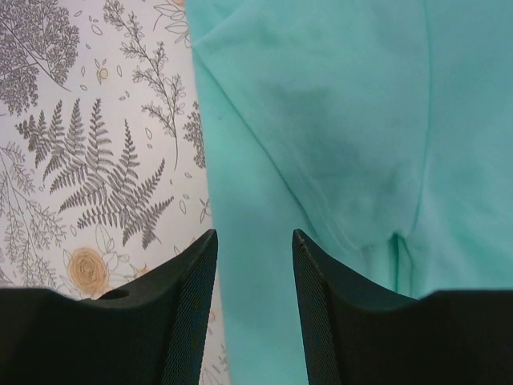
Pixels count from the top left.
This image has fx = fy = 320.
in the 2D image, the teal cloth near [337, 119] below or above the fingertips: Above
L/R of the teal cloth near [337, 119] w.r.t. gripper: Right
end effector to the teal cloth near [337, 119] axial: 7 cm
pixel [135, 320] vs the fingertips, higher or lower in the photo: Lower
